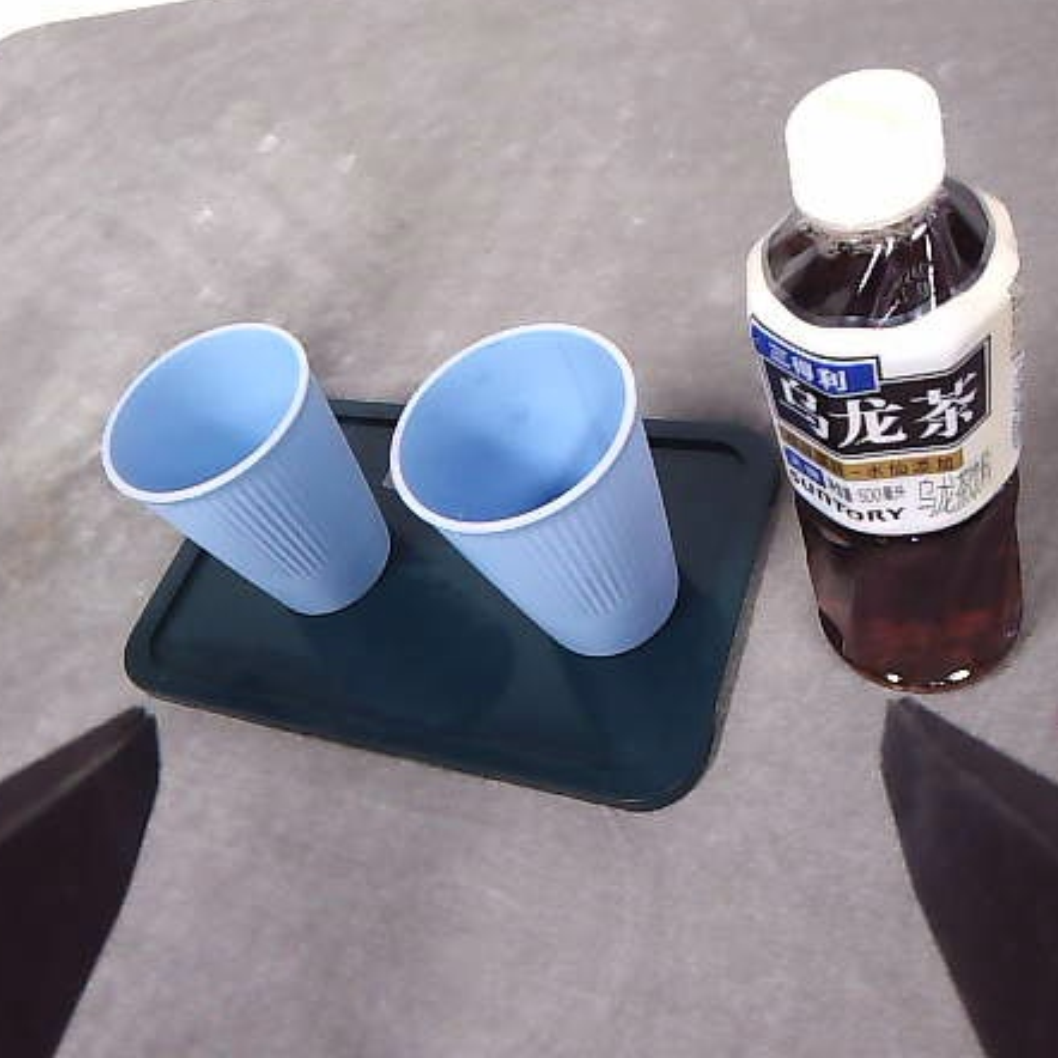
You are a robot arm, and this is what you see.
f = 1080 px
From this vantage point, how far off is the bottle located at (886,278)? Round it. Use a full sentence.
From where the picture was taken, the bottle located at (886,278) is about 24 centimeters away.
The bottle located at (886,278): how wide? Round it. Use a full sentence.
To fit around the bottle located at (886,278), the fingers should spread 6 centimeters.
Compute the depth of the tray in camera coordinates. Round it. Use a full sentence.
The depth of the tray is 43 centimeters.
